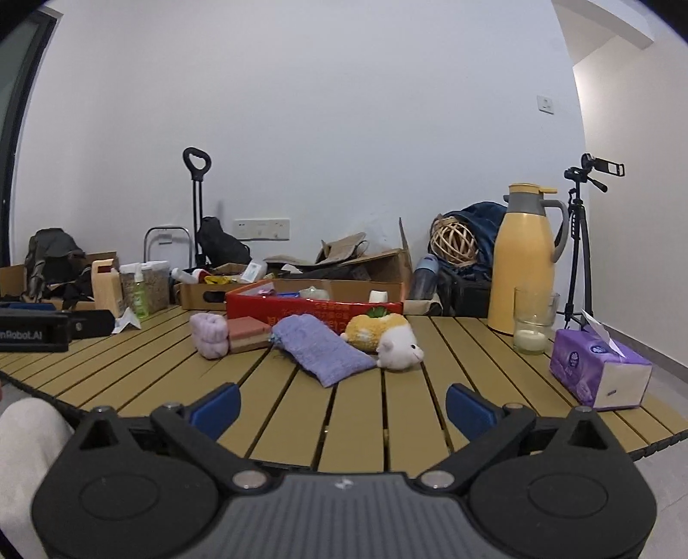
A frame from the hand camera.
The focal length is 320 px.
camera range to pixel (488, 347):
20.5 in
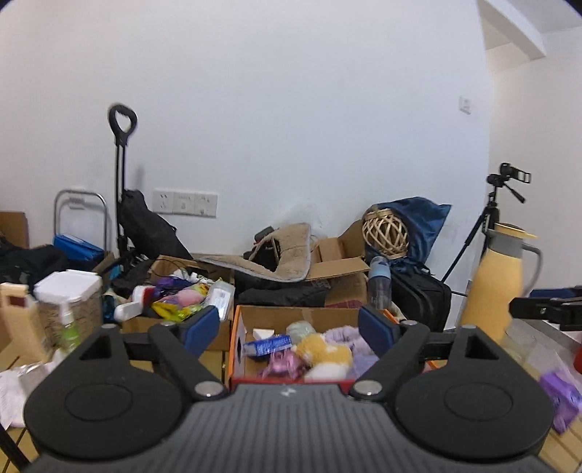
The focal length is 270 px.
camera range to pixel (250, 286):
25.3 in
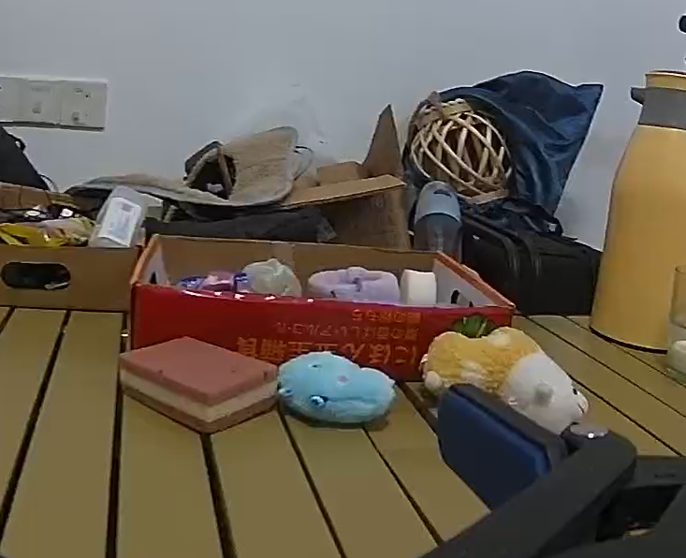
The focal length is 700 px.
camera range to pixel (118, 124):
47.7 in
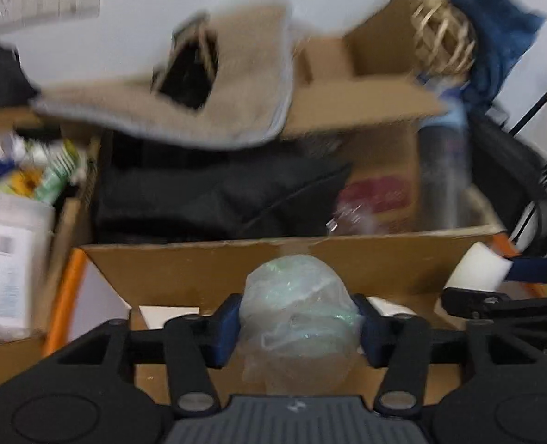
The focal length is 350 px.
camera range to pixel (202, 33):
15.5 in
